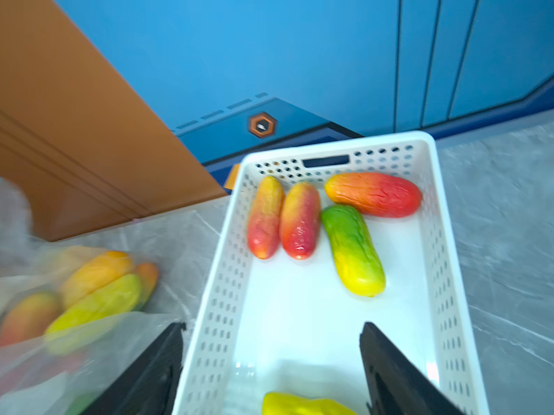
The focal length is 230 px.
- Find the real distance, not the image one, between the surface at (96, 310) and the surface at (139, 180). I need it in cm.
- approx 23.2cm
- Distance, the surface at (274, 42) to the surface at (401, 372) in cm?
- It's about 30.3cm.
- The surface at (150, 31) — depth in cm?
- 25.6cm or so.
- For the surface at (274, 42) and the surface at (377, 234), which is farther from the camera?
- That's the surface at (377, 234).
